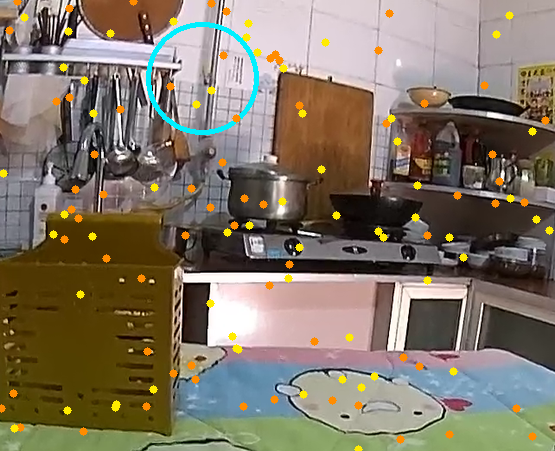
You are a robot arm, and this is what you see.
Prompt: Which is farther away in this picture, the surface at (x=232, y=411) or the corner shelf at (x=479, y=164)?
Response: The corner shelf at (x=479, y=164)

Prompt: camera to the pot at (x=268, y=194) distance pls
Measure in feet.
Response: 5.2 feet

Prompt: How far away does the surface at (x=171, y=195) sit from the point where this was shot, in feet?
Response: 5.9 feet

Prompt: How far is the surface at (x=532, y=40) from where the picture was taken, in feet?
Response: 7.1 feet

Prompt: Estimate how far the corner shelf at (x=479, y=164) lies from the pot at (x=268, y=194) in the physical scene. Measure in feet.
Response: 3.5 feet

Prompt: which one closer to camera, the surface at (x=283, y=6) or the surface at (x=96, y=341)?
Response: The surface at (x=96, y=341)

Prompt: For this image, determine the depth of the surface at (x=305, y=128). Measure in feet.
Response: 6.7 feet

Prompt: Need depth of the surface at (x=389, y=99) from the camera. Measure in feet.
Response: 7.4 feet

